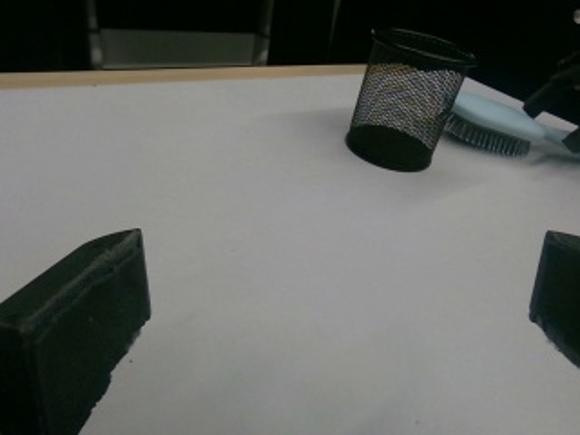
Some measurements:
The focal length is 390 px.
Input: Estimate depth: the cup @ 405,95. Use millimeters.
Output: 311 millimeters
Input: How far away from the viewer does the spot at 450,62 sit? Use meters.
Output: 0.290 meters
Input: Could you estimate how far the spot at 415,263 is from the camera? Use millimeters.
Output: 249 millimeters
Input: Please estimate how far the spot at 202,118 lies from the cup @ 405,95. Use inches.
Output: 7.1 inches
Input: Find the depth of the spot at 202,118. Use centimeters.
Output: 36.3 centimeters
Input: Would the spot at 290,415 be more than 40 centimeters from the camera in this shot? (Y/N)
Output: N
